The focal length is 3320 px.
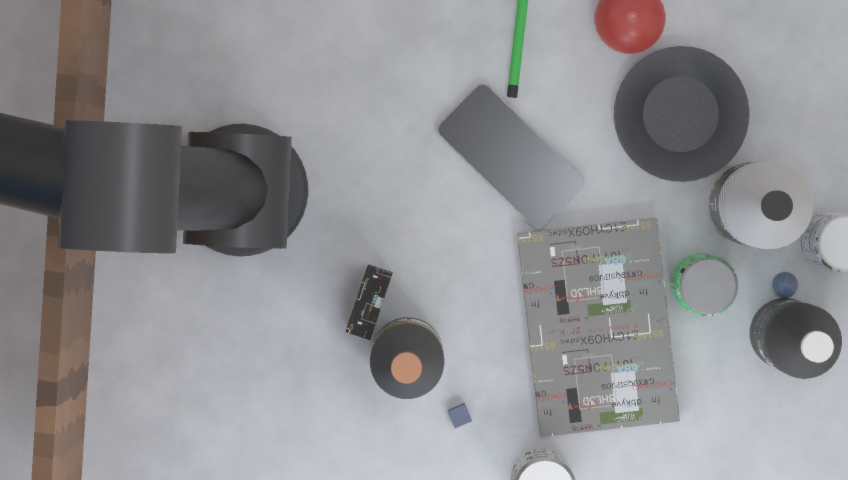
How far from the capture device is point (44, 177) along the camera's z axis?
3023mm

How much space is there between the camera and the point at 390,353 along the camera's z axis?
131.11 inches

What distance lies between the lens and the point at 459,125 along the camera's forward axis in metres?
3.546

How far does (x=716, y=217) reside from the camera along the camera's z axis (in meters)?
3.450

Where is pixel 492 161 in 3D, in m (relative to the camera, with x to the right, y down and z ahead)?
(0.073, -0.084, 3.547)

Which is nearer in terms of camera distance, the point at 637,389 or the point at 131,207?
the point at 131,207

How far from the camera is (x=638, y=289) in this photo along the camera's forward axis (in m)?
3.532

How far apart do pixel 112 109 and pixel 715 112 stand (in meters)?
0.645

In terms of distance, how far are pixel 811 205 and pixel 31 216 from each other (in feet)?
3.986

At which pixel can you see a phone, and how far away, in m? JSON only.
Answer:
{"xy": [510, 156], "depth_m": 3.547}

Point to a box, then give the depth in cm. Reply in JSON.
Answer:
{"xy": [369, 302], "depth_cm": 347.3}

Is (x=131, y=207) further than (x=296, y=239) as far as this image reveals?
No

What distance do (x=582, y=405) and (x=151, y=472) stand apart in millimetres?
467

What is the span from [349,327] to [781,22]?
56.9 centimetres

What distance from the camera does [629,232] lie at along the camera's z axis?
353.1cm

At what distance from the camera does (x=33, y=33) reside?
4154 millimetres

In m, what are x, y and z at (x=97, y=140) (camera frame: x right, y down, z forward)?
(-0.293, -0.089, 2.983)

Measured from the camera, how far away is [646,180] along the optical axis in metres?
3.556
